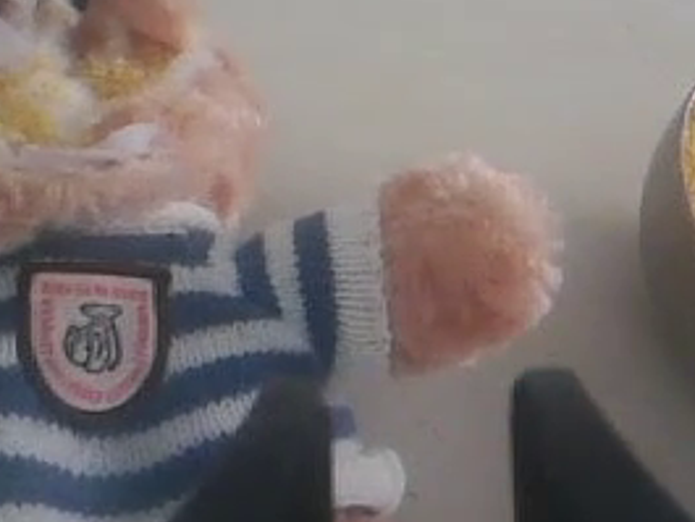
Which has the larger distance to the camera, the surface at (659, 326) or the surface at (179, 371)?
surface at (659, 326)
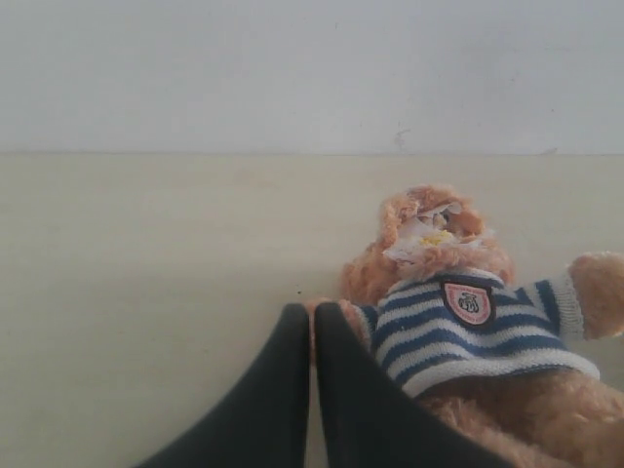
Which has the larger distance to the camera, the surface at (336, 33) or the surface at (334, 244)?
surface at (336, 33)
